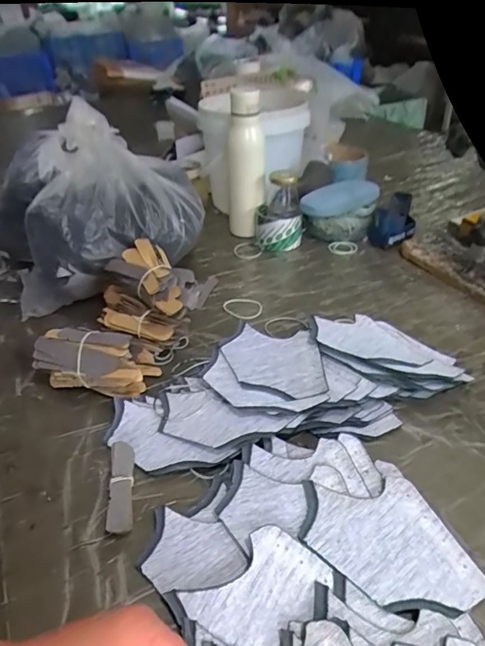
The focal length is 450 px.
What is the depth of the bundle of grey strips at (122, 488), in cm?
39.9
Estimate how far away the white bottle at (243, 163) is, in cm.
78.1
